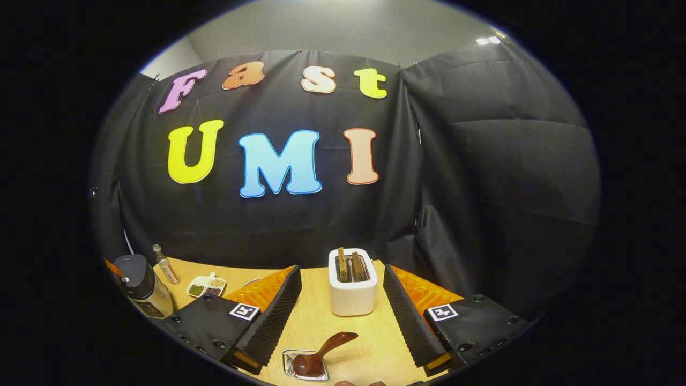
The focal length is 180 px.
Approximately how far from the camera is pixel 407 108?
2.929ft

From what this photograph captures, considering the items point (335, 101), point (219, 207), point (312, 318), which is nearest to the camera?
point (312, 318)

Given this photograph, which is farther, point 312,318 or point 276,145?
point 276,145

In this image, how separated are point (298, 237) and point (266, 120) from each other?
2.077ft

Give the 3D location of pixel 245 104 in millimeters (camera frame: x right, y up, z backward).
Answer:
(-477, 507, -609)

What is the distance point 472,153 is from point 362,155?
0.54 meters

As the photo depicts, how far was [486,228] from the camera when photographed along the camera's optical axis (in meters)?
0.54

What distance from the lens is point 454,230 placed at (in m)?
0.71

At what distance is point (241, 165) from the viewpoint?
0.64 metres

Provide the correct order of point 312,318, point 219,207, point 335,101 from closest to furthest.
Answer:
point 312,318 → point 219,207 → point 335,101

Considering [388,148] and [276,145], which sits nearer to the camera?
[276,145]

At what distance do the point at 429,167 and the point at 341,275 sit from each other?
2.628 feet

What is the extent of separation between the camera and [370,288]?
1.186ft

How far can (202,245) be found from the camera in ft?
1.92

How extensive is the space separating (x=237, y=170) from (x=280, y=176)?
199mm

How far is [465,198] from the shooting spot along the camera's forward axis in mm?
659

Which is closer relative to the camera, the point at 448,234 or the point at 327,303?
the point at 327,303

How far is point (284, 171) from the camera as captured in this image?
0.70 metres

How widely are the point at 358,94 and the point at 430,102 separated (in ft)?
1.38

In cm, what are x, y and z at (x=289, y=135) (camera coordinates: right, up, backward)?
(-24.8, 31.2, -70.6)

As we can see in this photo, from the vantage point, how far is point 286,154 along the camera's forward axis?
69.9 centimetres

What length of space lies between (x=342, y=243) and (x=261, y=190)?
0.48 m

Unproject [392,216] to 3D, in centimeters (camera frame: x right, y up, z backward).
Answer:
(25.6, -12.1, -88.8)
